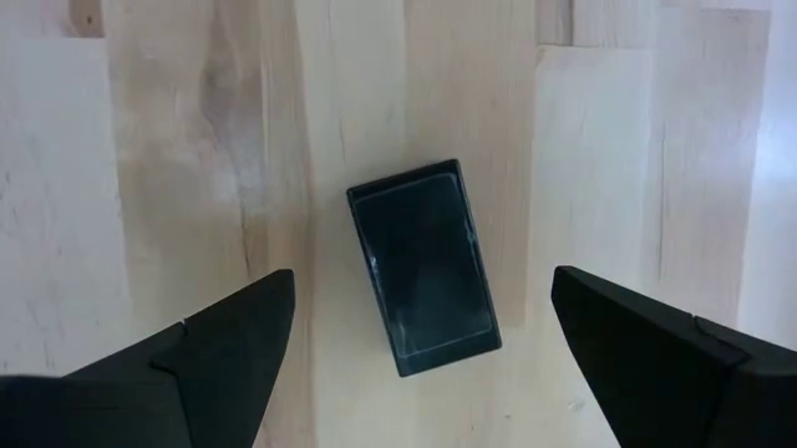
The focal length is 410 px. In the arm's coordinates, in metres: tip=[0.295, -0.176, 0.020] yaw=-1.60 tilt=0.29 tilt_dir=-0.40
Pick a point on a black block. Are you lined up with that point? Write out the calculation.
Black block: at (425, 264)
Going straight down, the gripper lands at: (427, 280)
Error right in the picture ~ -0.001 m
Error up in the picture ~ 0.005 m
Picture right, in the arm's axes = (cos(yaw), sin(yaw)) = (cos(-1.60), sin(-1.60)) = (-0.029, -1.000)
Picture up, in the arm's axes = (-sin(yaw), cos(yaw)) = (1.000, -0.029)
Move = error right * picture right + error up * picture up = -0.001 * (-0.029, -1.000) + 0.005 * (1.000, -0.029) = (0.005, 0.001) m
Target = tip + move = (0.295, -0.176) + (0.005, 0.001) = (0.300, -0.175) m
Distance to move = sqrt(0.005**2 + 0.001**2) = 0.005 m
Lined up (within 0.02 m)? 0.005 < 0.02, so yes
